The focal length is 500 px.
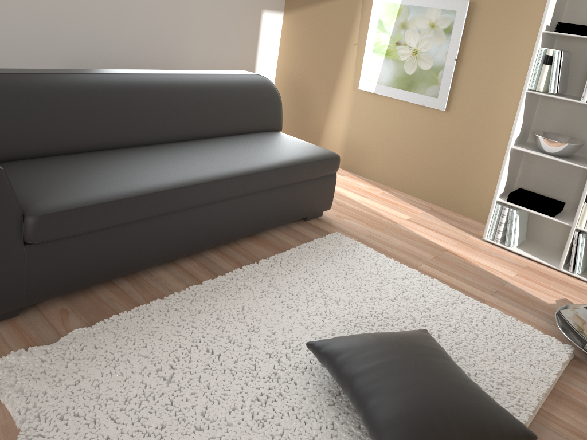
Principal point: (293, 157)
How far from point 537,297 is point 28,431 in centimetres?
250

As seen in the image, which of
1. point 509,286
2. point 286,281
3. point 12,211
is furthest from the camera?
point 509,286

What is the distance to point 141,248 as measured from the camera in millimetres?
2342

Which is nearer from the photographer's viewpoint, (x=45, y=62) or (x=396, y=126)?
(x=45, y=62)

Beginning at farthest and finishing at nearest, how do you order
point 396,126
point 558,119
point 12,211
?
point 396,126 > point 558,119 > point 12,211

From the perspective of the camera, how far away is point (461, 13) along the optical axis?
366cm

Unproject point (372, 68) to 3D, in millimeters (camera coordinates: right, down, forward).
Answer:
(661, -748, 4228)

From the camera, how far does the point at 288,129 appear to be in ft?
16.4

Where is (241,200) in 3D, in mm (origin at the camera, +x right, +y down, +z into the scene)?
(-284, 236, 2758)

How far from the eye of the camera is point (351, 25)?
435 cm

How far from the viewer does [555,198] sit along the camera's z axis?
3415 mm

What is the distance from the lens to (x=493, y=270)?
9.98 feet

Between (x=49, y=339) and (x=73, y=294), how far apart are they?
31cm

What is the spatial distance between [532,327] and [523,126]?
1.42 m

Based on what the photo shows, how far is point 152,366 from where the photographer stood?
1.82 meters

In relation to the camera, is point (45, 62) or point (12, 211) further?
point (45, 62)

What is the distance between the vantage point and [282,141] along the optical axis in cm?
337

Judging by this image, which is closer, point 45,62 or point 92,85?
point 92,85

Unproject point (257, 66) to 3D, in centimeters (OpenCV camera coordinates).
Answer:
(-35, -87, 479)

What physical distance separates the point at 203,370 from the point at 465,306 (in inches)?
53.7

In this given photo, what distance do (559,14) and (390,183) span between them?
1.79 meters

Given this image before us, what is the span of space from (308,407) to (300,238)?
1.40 m

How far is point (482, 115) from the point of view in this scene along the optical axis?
3.68m
